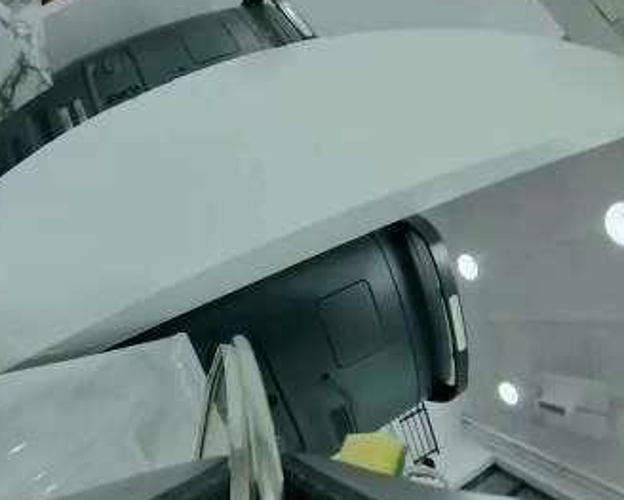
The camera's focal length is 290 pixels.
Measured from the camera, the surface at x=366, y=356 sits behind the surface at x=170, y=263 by 35 cm.
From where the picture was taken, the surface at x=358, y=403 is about 58 cm away.
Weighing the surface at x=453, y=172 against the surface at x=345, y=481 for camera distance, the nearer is the surface at x=345, y=481.
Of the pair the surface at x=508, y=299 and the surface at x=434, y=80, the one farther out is the surface at x=508, y=299.
